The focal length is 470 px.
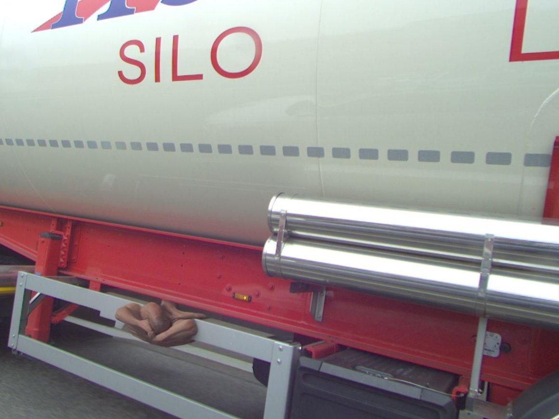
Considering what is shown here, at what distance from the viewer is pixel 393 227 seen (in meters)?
2.33

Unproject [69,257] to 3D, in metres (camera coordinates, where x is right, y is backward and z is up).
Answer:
(-1.59, -3.47, -0.35)

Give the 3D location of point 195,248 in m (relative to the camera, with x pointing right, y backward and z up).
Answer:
(-0.55, -3.02, -0.24)

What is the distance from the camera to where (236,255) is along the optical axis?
290cm

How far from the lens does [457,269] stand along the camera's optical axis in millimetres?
3638

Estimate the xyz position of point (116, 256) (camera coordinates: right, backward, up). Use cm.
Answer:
(-111, -313, -31)

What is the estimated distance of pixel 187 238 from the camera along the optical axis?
301 cm

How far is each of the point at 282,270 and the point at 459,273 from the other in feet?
5.48

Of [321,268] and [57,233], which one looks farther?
[57,233]

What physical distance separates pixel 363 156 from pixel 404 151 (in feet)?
0.67

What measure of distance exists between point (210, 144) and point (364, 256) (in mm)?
1006

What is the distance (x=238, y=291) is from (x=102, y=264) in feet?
3.93

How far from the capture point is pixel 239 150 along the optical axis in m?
2.46

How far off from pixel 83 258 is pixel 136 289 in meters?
0.68

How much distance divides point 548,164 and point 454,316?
2.29 feet

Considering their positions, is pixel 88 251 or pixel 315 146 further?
pixel 88 251

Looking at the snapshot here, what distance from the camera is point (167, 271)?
315cm

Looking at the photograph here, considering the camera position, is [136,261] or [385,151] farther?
[136,261]

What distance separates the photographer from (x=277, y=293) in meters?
2.75

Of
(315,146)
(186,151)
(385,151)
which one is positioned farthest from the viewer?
(186,151)

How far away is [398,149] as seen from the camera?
6.78 feet

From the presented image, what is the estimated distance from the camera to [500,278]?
3.50m

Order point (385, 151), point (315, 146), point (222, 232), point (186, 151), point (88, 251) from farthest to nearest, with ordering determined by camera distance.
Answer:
point (88, 251) → point (222, 232) → point (186, 151) → point (315, 146) → point (385, 151)
